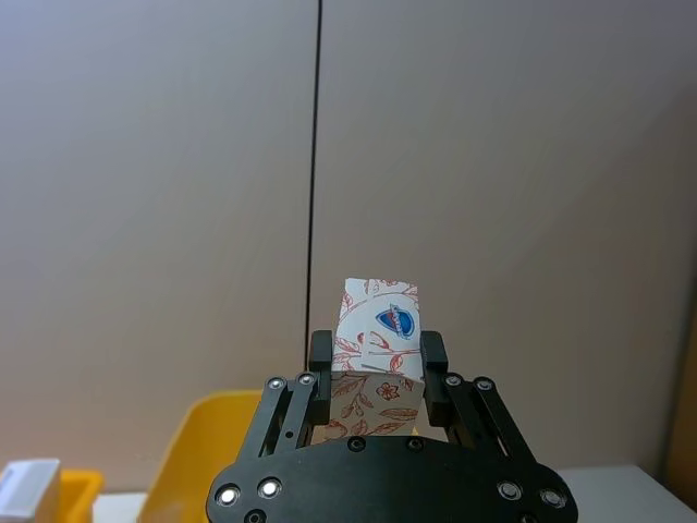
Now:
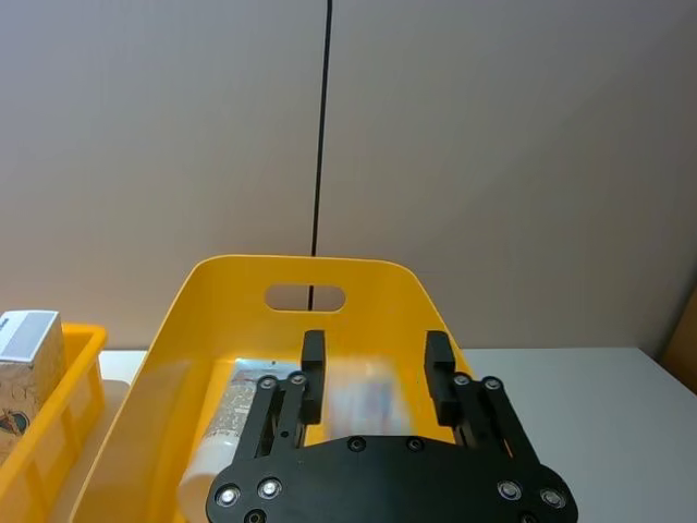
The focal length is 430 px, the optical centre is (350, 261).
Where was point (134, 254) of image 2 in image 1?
[136, 395]
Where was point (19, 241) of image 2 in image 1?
[30, 388]
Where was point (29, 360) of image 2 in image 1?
[29, 514]
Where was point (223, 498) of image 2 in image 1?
on the gripper
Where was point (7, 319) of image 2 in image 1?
[11, 472]
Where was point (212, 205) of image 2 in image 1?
[211, 346]
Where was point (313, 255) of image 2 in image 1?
hidden
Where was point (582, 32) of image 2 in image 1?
[521, 187]
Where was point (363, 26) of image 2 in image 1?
[339, 193]
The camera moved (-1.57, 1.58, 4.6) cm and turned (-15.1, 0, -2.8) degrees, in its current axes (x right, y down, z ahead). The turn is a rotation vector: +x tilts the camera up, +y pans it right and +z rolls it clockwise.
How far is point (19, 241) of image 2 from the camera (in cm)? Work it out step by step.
Match in image 1: (30, 388)
Lens distortion: small
With the camera's turn undone = (30, 388) rotated by (15.1, 0, 2.8) degrees = (39, 256)
Parallax in x = 39 - 19 = 20 px
Pixels from centre = 39 - 350 = -311 px
Depth = (focal length * move right - pixels from centre * move ahead) / parallax = (430 * (-1.57) - (-311) * 4.6) / 20 = (-675.1 - (-1430.6)) / 20 = 755.5 / 20 = 37.8 cm
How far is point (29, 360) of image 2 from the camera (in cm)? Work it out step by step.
Match in image 1: (29, 514)
Lens distortion: small
With the camera's turn undone = (29, 514) rotated by (15.1, 0, 2.8) degrees = (54, 366)
Parallax in x = 54 - 29 = 25 px
Pixels from centre = 54 - 350 = -296 px
Depth = (focal length * move right - pixels from centre * move ahead) / parallax = (430 * (-1.57) - (-296) * 4.6) / 25 = (-675.1 - (-1361.6)) / 25 = 686.5 / 25 = 27.5 cm
